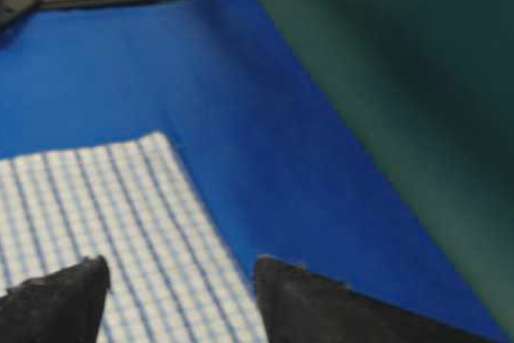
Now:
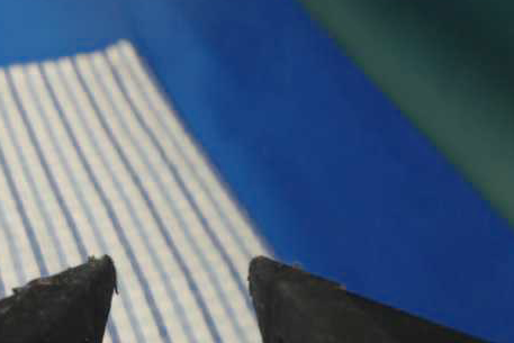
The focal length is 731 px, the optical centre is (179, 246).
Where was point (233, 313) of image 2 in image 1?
out of view
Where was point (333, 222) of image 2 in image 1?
hidden
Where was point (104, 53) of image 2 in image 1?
[137, 142]
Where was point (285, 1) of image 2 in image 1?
[312, 98]
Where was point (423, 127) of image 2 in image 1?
[441, 245]
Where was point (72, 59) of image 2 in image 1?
[107, 146]
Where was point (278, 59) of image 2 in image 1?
[304, 161]
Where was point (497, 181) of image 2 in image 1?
[511, 309]
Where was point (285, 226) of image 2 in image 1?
hidden
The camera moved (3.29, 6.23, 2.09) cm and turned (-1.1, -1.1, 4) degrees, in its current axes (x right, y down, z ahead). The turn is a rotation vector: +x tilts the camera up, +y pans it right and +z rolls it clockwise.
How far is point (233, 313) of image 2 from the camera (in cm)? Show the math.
In image 1: out of view, so can't triangulate
Depth by eye ≈ 41.6 cm
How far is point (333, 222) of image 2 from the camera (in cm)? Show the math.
In image 1: hidden, so can't triangulate
Depth by eye ≈ 46.9 cm
